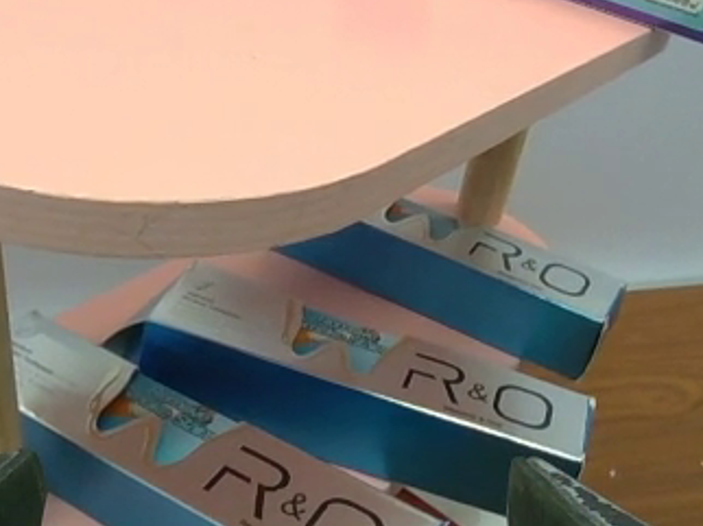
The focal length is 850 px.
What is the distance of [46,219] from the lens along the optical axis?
18.7 cm

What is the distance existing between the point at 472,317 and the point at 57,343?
0.680 feet

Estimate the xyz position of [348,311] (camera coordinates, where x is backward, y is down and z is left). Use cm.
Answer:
(-44.6, 2.6, 0.2)

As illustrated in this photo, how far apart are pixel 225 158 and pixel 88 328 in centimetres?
22.3

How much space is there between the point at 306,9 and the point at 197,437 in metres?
0.16

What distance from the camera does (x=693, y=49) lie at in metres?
0.80

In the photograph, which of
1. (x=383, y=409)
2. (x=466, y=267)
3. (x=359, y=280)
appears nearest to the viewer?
(x=383, y=409)

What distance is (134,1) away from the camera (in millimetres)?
293

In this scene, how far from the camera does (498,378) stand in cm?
35.7

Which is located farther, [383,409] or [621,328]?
[621,328]

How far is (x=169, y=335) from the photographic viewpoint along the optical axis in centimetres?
35.4

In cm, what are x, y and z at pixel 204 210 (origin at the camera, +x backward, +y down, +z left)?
(-19.2, -1.1, 3.3)

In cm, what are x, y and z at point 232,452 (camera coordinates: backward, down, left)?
(-29.8, 6.8, 4.3)

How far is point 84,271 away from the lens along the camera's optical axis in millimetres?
701

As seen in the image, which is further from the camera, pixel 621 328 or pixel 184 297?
pixel 621 328

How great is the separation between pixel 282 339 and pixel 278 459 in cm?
6.8

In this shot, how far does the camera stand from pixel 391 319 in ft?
1.47

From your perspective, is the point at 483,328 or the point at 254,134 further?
the point at 483,328

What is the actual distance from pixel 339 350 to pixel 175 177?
17.3 cm

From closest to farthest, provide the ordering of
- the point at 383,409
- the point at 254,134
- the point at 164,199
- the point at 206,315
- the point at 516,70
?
the point at 164,199, the point at 254,134, the point at 516,70, the point at 383,409, the point at 206,315

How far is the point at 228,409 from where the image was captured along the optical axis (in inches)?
14.08

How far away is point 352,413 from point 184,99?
0.516 feet

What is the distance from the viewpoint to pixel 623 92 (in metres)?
0.80
